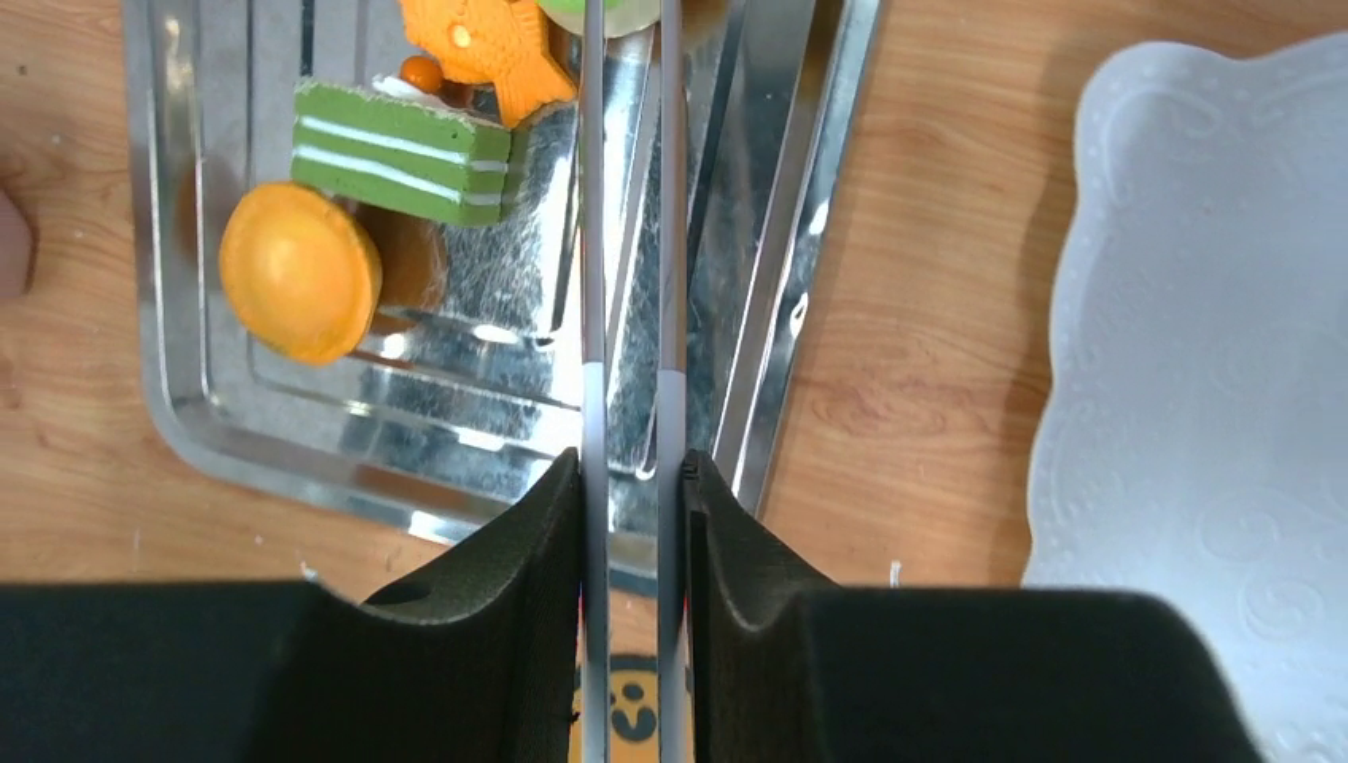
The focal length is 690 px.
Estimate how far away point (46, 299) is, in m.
0.296
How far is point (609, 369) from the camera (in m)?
0.253
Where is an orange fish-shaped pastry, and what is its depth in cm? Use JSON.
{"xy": [479, 48], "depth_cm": 21.7}
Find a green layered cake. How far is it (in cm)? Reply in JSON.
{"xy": [398, 151], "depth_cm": 21.7}
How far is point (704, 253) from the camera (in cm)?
23.7
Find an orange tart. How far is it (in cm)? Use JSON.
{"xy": [299, 271], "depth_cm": 23.1}
